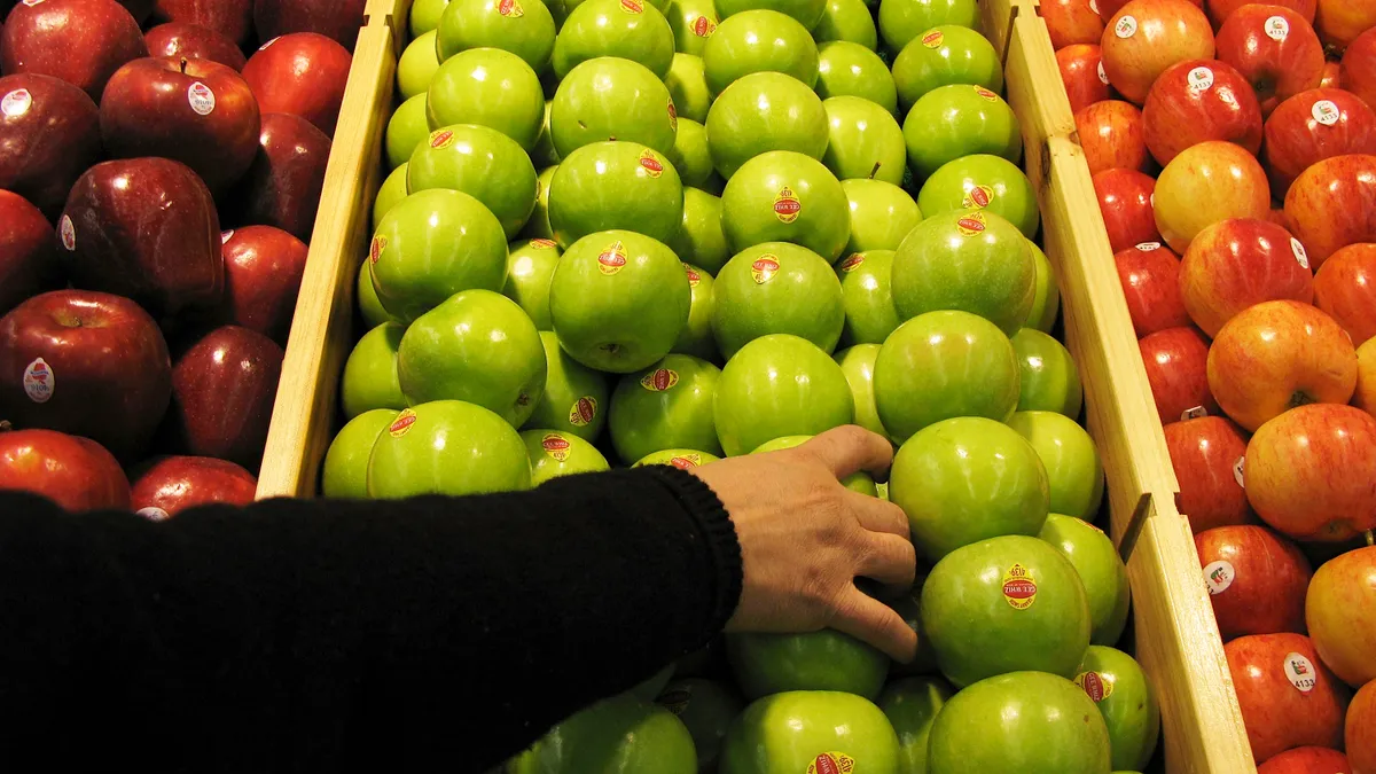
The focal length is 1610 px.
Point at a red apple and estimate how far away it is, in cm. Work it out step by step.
Position in the image: (143, 235)
Edge pixels: (71, 190), (223, 284)
Size in pixels = √((223 - 71)² + (284 - 190)²) = 179 px
Real size ≈ 9.0 cm
Distance = focal length × real size / size in pixels = 1610 × 9.0 / 179 = 80.9 cm
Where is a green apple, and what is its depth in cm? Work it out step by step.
Position in the image: (811, 735)
Edge pixels: (727, 739), (896, 734)
Size in pixels = √((896 - 727)² + (739 - 734)²) = 169 px
Real size ≈ 6.6 cm
Distance = focal length × real size / size in pixels = 1610 × 6.6 / 169 = 62.9 cm
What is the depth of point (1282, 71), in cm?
101.9
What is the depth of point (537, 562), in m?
0.538
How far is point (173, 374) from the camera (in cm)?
82.5
